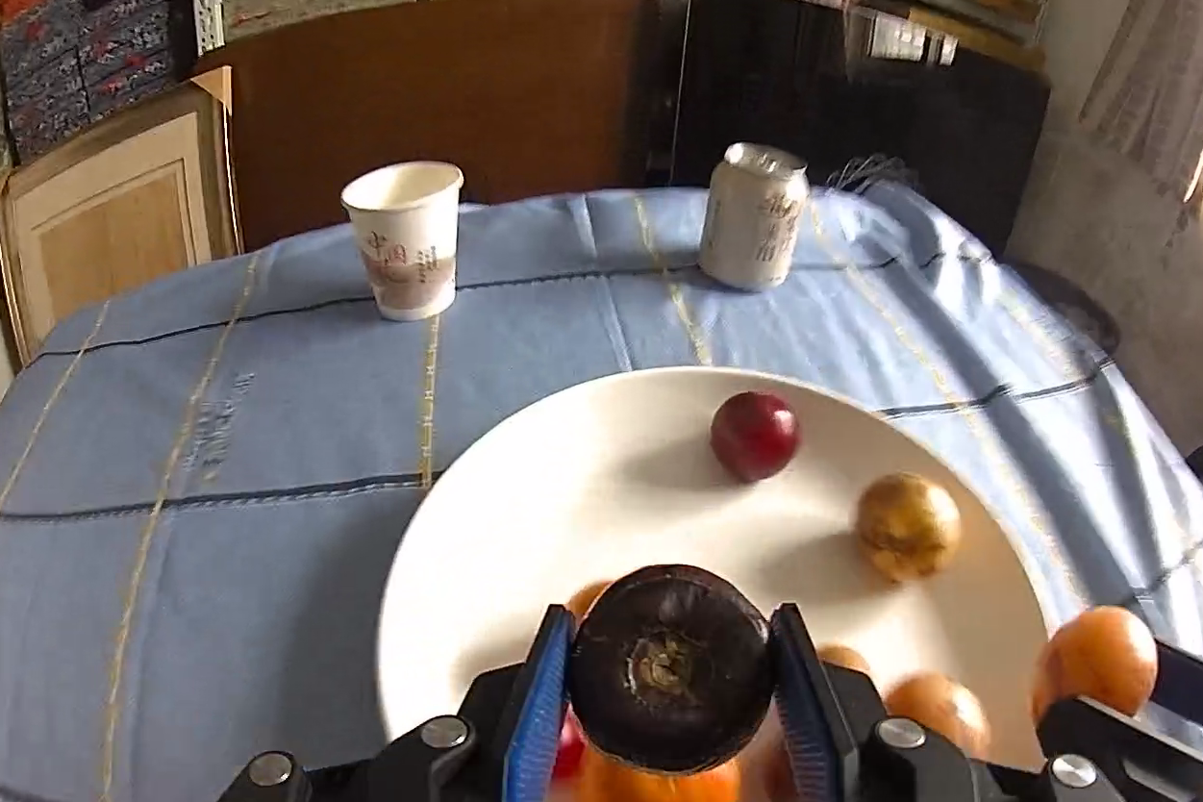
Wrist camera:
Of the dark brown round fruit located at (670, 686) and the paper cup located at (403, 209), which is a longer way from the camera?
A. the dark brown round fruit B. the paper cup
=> B
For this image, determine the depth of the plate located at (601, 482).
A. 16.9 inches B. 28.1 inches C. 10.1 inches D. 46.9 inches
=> C
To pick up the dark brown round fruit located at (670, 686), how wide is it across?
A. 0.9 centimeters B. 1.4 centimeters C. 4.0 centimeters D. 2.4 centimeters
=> C
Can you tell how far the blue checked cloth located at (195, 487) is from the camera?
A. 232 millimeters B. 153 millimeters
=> A
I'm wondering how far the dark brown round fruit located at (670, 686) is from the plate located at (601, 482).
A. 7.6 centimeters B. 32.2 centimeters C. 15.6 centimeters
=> C
